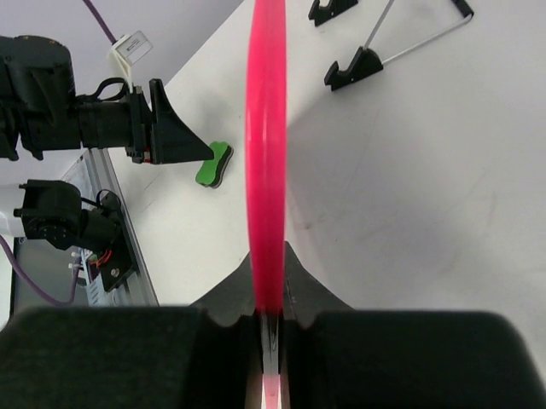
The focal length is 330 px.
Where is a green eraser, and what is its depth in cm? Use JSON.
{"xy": [209, 176], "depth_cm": 49.3}
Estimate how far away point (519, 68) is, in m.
0.338
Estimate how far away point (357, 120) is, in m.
0.416
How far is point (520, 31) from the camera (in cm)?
35.2
